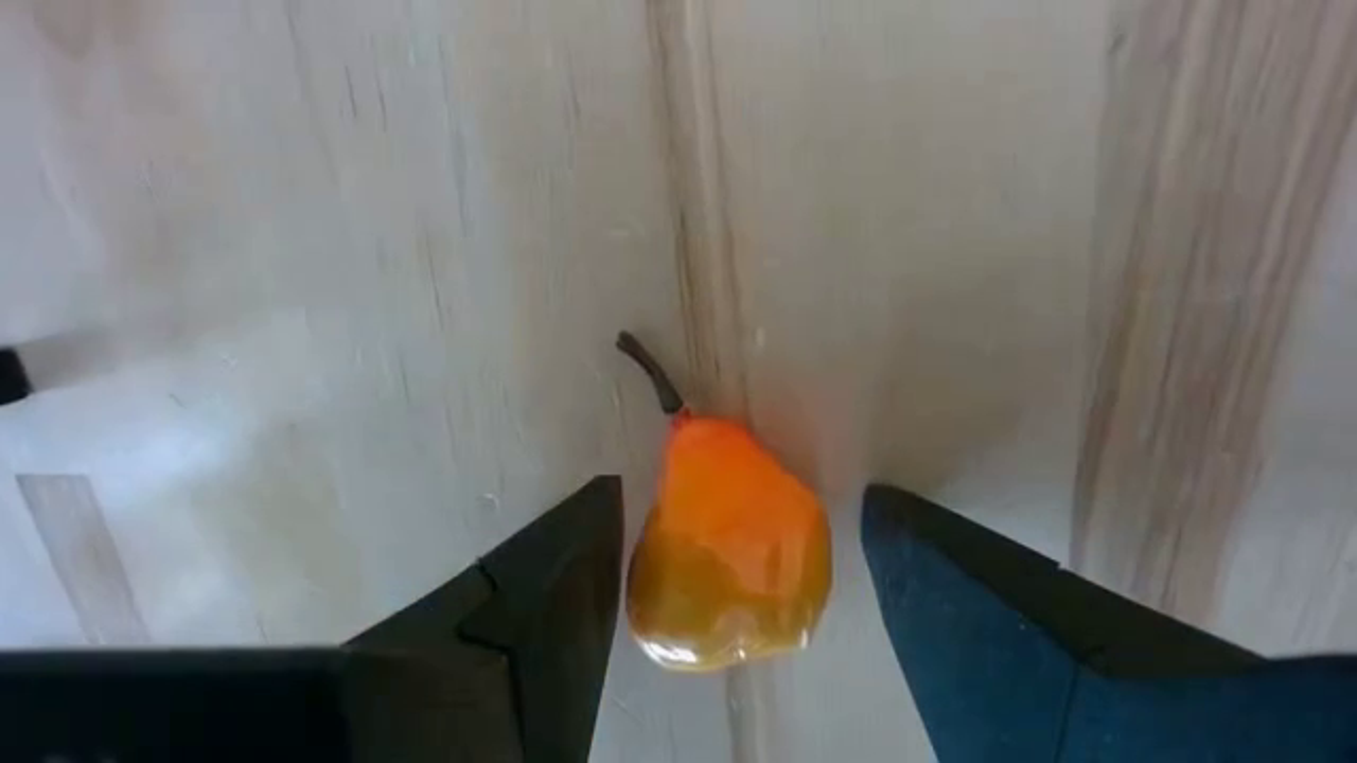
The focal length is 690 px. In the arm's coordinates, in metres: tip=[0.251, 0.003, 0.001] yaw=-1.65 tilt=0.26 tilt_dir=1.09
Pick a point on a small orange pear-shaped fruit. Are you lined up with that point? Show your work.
Small orange pear-shaped fruit: at (728, 547)
Where the gripper would land: (748, 507)
Offset right in the image ~ -0.001 m
Offset up in the image ~ 0.000 m
Image right, in the arm's axes = (cos(yaw), sin(yaw)) = (cos(-1.65), sin(-1.65)) = (-0.079, -0.997)
Image up, in the arm's axes = (-sin(yaw), cos(yaw)) = (0.997, -0.079)
Move = offset right * image right + offset up * image up = -0.001 * (-0.079, -0.997) + 0.000 * (0.997, -0.079) = (0.000, 0.001) m
New position = tip + move = (0.251, 0.003) + (0.000, 0.001) = (0.251, 0.004) m
Distance to move = sqrt(0.000**2 + 0.001**2) = 0.001 m
Lined up (within 0.02 m)? 0.001 < 0.02, so yes
